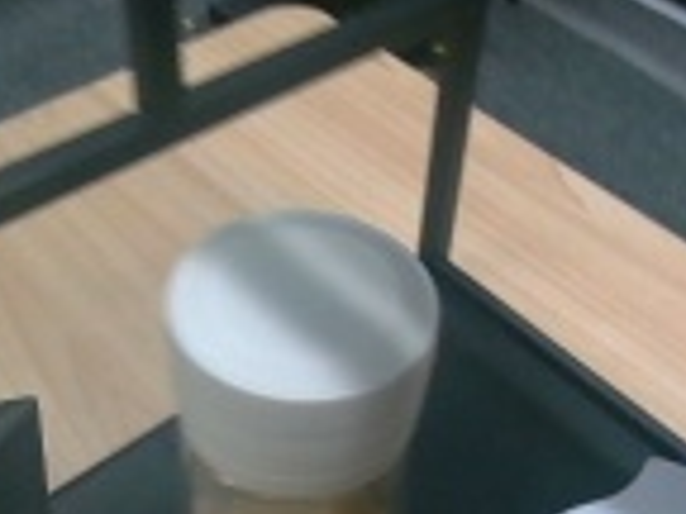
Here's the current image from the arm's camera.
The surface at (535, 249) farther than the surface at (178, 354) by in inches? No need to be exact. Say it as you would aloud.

ten inches

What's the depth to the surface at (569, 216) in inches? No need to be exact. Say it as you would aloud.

twenty inches

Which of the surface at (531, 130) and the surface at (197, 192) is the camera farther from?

the surface at (531, 130)

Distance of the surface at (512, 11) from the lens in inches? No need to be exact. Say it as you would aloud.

seventy-eight inches

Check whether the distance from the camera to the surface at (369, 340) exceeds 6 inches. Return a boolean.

true

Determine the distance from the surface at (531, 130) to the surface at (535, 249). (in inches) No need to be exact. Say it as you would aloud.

forty-nine inches

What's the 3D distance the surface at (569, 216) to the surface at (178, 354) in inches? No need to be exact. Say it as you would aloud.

thirteen inches

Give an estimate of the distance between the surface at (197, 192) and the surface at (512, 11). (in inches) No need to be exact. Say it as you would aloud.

sixty-three inches

